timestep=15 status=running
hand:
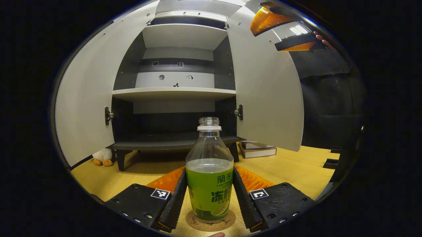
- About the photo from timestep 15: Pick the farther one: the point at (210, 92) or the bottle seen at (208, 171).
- The point at (210, 92).
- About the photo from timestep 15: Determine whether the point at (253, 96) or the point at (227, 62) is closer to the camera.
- The point at (253, 96).
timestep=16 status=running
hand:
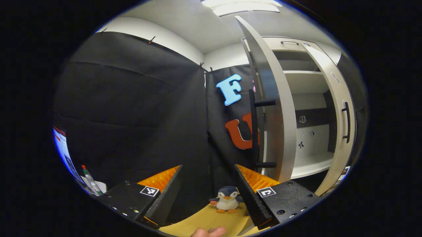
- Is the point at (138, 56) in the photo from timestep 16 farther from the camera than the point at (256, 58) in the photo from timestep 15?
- Yep.
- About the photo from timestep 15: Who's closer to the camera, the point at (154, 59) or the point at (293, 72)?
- The point at (293, 72).
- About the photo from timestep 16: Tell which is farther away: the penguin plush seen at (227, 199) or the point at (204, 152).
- The point at (204, 152).
